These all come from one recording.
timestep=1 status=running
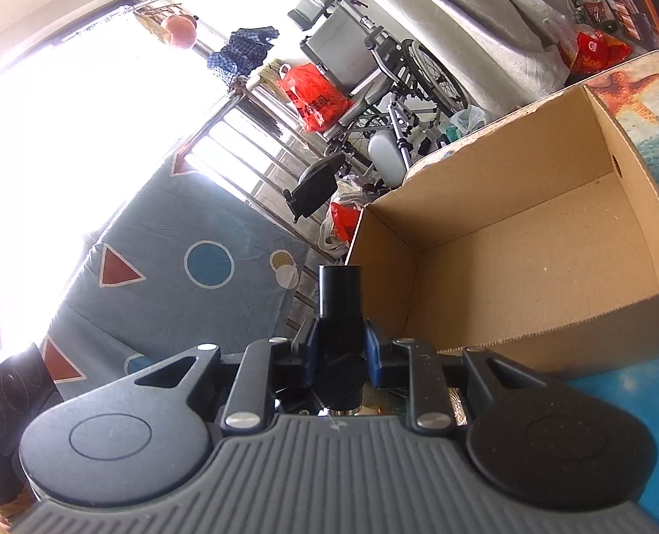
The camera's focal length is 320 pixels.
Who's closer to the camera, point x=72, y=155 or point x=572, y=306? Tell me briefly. Point x=572, y=306, I think.
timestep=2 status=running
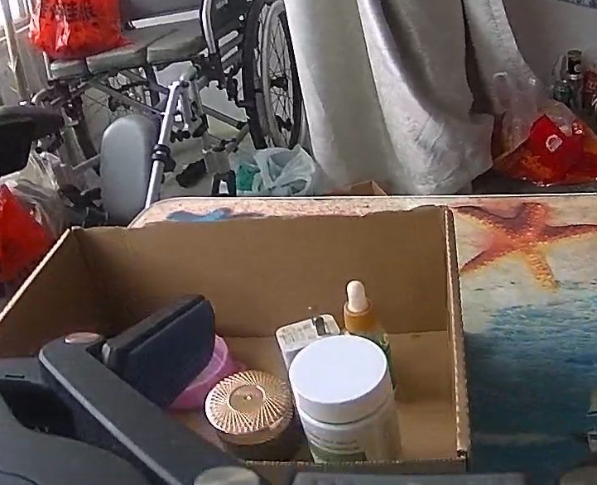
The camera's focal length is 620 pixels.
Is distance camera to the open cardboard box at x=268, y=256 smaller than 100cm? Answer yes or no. Yes.
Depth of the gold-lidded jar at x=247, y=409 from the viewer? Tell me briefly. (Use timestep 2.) Roughly 39.3cm from the viewpoint.
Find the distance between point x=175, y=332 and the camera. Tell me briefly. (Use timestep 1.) 120.7cm, roughly.
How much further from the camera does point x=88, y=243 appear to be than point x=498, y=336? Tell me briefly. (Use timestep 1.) Approximately 86.8cm.
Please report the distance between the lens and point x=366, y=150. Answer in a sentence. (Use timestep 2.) It's 150.0cm away.
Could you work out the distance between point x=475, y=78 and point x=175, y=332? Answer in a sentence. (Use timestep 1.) The distance is about 156.8cm.
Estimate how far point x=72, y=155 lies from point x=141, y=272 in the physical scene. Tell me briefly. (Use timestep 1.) Roughly 80.9cm in a straight line.
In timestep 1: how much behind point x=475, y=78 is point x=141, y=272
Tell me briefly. Looks like 17.6cm.
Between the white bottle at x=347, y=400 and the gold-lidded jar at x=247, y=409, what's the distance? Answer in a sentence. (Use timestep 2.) It comes to 11.0cm.
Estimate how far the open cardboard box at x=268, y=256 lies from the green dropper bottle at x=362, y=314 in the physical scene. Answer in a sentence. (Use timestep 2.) My estimate is 10.4cm.
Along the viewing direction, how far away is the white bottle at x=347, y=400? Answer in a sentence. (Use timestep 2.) It's 30.4cm away.
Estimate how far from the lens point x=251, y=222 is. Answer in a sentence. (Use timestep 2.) I'd say 46.5cm.
